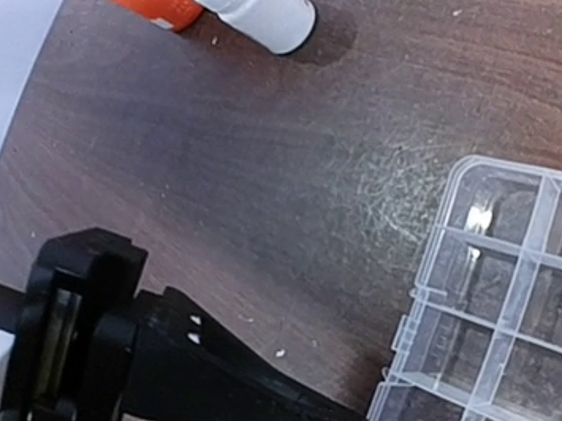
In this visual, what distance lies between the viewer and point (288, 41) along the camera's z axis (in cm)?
26.1

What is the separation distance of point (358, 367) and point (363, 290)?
3.0 centimetres

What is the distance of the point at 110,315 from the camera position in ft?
0.372

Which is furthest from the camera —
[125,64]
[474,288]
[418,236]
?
[125,64]

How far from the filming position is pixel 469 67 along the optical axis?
19.6 centimetres

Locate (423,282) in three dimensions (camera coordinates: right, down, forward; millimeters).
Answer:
(47, 23, 171)

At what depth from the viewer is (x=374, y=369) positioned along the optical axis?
19.0 cm

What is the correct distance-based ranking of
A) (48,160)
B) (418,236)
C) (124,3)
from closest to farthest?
(418,236) < (124,3) < (48,160)

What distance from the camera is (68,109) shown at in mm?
451

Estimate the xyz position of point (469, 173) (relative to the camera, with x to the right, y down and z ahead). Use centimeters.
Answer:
(6.3, -1.3, 17.3)

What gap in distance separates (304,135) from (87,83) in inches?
10.74

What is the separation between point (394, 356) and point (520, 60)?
0.393 feet

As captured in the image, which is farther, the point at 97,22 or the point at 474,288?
the point at 97,22

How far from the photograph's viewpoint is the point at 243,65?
0.957 ft

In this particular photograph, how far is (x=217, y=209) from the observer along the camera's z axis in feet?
0.898

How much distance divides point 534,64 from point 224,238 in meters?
0.164

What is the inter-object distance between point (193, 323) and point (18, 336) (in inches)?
2.13

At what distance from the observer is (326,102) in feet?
0.794

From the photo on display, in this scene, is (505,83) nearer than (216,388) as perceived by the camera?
No

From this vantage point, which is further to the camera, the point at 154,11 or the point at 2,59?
the point at 2,59

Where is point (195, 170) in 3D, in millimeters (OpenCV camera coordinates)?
(-47, -23, 295)

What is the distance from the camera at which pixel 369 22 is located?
9.37 inches

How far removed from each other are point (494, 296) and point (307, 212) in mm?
93
